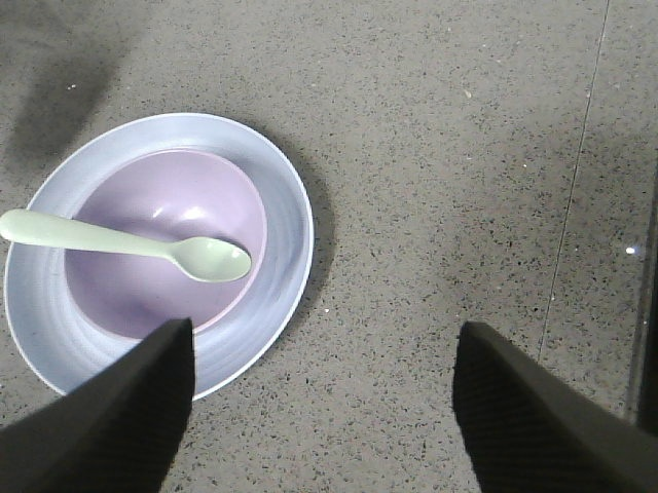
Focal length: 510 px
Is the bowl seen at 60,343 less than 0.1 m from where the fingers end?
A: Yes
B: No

B

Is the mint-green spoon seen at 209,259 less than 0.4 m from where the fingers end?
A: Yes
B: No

A

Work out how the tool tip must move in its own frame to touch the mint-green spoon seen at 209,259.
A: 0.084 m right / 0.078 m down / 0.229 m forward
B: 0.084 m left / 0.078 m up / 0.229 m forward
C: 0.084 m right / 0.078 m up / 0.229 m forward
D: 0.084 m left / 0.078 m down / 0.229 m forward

D

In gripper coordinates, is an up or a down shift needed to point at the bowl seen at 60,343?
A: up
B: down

B

